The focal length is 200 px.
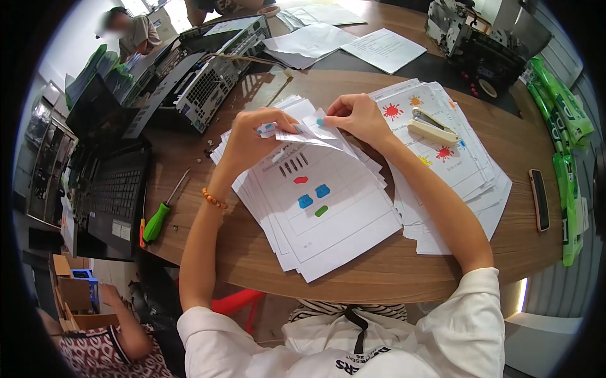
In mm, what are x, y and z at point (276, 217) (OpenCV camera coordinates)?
(-47, 36, 265)

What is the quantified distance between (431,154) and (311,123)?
20.3cm

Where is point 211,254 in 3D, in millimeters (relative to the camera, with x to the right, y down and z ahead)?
(-141, 88, 238)

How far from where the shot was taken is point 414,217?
25.6 cm

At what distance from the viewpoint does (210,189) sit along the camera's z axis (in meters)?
0.230

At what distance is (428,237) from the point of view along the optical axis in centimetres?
24.6

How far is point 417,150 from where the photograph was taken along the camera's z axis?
27.1 cm

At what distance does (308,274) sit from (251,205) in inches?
4.99

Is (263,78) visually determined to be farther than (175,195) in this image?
Yes

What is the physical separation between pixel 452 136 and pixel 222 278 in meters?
0.430

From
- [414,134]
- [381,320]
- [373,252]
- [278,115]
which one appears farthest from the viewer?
[381,320]

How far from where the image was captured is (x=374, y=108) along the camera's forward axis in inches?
9.55

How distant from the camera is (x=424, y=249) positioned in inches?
9.55

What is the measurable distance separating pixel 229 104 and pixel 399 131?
1.099ft

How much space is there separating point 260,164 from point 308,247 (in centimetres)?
14.0

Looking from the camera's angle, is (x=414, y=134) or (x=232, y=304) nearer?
(x=414, y=134)

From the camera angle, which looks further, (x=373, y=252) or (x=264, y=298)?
(x=264, y=298)

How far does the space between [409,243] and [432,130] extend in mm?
178

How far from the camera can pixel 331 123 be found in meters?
0.279

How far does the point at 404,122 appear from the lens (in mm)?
289

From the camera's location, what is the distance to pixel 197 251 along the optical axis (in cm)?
22.1

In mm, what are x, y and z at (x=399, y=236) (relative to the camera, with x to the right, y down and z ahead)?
(125, 64, 253)

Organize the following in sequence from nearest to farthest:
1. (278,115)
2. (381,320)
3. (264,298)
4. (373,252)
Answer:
(278,115)
(373,252)
(381,320)
(264,298)
